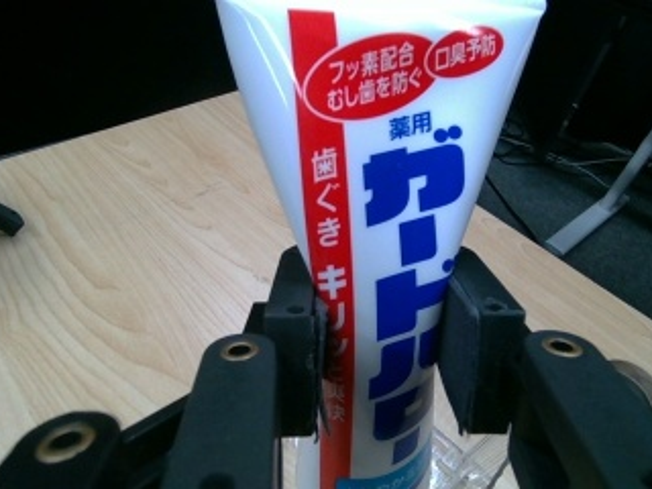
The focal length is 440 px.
- depth gap the surface at [638, 37] vs the surface at [435, 361] (cm): 145.5
- the toothpaste tube at pixel [388, 184] distance from viewpoint (cm): 7.4
- closer to viewer the surface at [439, 430] vs the surface at [82, 204]: surface at [439, 430]
